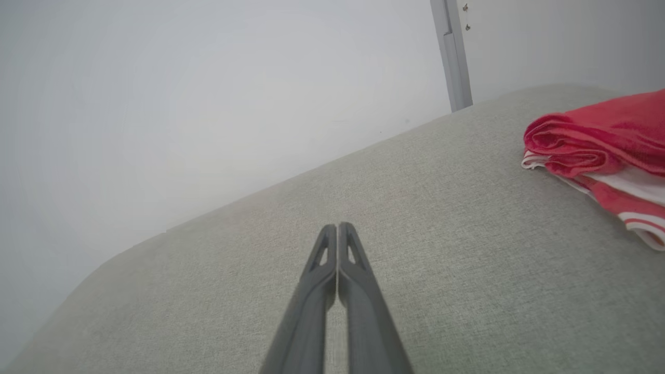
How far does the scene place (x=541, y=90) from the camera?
382 millimetres

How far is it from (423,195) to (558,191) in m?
0.11

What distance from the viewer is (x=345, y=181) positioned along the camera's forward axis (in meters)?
0.36

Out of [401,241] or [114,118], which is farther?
[114,118]

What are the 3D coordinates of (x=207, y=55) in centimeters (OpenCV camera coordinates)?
(-26.8, -27.6, 54.1)

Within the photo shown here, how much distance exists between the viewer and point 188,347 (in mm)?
242

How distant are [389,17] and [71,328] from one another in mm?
797

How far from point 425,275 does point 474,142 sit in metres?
0.20

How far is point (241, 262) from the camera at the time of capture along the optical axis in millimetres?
310

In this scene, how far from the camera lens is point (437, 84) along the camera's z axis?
588mm

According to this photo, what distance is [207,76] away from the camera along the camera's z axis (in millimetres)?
561

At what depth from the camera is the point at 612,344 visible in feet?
0.42

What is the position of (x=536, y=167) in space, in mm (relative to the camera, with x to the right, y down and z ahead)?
(193, -16, 238)

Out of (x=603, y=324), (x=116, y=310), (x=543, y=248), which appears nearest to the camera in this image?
(x=603, y=324)

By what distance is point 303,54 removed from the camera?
1.804ft

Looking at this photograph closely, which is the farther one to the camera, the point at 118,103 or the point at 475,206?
the point at 118,103

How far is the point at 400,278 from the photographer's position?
0.20 meters

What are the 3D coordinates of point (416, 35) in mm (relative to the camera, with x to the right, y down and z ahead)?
(178, -318, 539)

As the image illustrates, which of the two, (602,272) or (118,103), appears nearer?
(602,272)

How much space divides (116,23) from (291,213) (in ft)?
1.80

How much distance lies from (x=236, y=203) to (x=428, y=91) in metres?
0.49

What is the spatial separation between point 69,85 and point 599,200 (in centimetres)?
90.0

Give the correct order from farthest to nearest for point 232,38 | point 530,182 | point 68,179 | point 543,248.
point 68,179 → point 232,38 → point 530,182 → point 543,248
